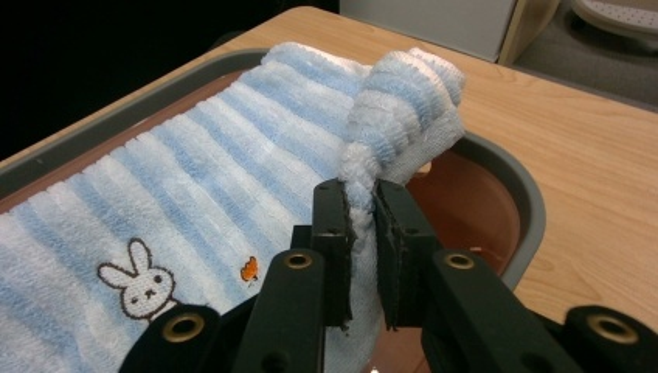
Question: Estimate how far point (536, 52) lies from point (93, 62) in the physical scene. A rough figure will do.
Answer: Close to 167 cm.

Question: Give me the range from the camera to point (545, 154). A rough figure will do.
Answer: The camera is 25 cm from point (545, 154).

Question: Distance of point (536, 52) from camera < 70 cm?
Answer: No

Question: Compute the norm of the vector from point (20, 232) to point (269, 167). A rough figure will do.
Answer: Best guess: 8 cm.

